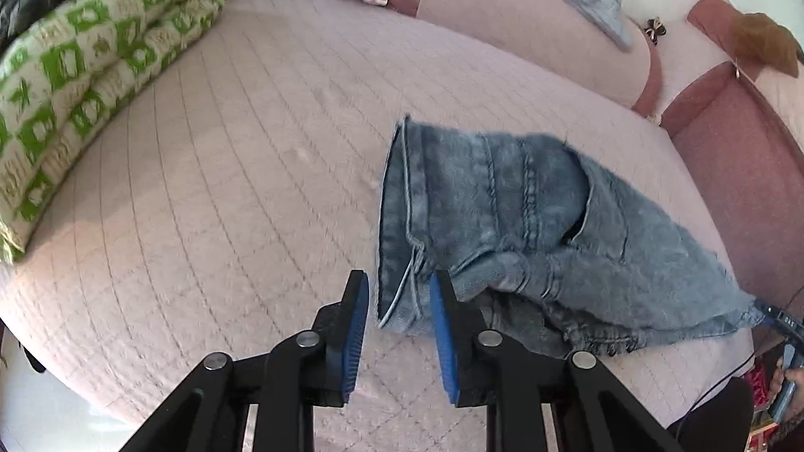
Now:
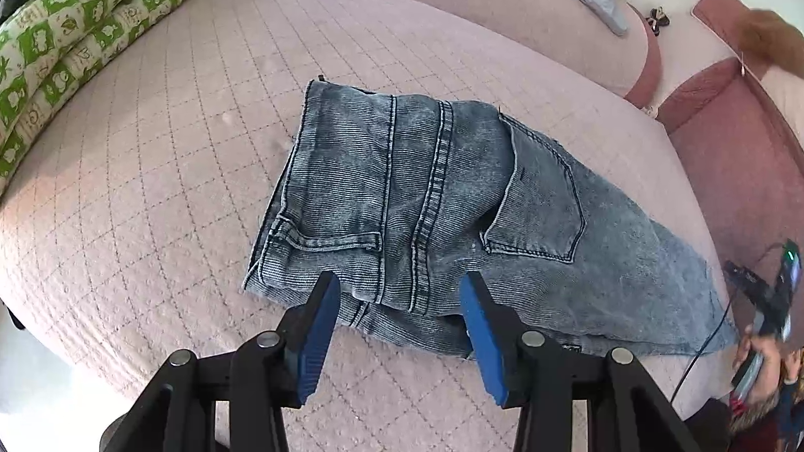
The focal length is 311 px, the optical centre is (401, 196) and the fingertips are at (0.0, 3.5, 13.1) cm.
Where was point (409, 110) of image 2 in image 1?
[499, 148]
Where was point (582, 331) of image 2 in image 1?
[637, 323]
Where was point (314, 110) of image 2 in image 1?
[417, 154]
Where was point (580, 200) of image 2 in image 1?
[623, 210]
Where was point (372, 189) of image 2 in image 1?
[485, 225]
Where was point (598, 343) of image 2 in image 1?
[649, 333]
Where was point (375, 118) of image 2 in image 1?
[475, 158]
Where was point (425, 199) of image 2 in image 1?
[525, 224]
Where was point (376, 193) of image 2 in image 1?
[488, 228]
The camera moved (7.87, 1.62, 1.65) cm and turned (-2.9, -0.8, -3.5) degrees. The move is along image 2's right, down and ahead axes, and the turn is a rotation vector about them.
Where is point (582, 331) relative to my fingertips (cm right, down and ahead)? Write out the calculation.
In image 1: (637, 323)
Lens distortion: too large to triangulate
Depth by eye: about 19.9 cm
Right of the camera: about 14.4 cm
Down from the camera: about 10.7 cm
From the fingertips = (right, down, depth) - fingertips = (14.4, 10.7, 19.9) - (0.0, 3.5, 13.1) = (14.4, 7.2, 6.8) cm
If I closed now, would that point be between the fingertips? no
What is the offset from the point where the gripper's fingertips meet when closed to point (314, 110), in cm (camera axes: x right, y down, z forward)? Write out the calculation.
In image 1: (417, 154)
Lens distortion: small
Corrected for the turn = (417, 154) rotated by (2.9, 0.8, 3.5) degrees = (425, 139)
Disparity in x = 425 - 314 = 111 px
Pixels from centre = 425 - 401 = 24 px
Depth = (focal length * move right - pixels from centre * move ahead) / disparity = (311 * 7.87 - 24 * 1.65) / 111 = (2447.57 - 39.6) / 111 = 2407.97 / 111 = 21.7 cm
Right of the camera: about -6.5 cm
Down from the camera: about -6.3 cm
From the fingertips = (right, down, depth) - fingertips = (-6.5, -6.3, 21.7) - (0.0, 3.5, 13.1) = (-6.5, -9.8, 8.6) cm
If I closed now, would that point be between the fingertips? no
